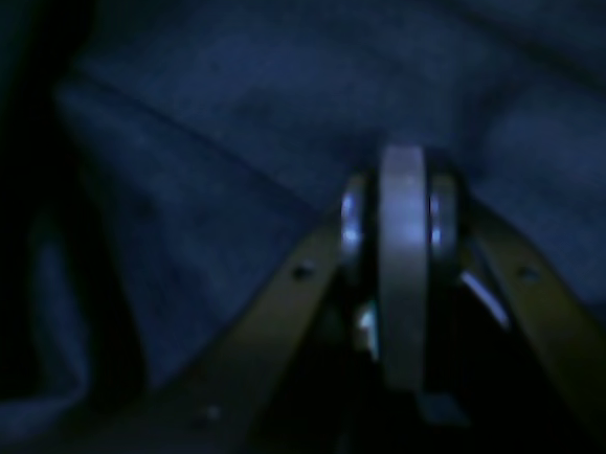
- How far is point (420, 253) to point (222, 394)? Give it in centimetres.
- 4.0cm or so.
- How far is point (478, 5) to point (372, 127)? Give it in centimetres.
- 3.5cm or so.
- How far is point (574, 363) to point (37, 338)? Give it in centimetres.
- 12.0cm or so.
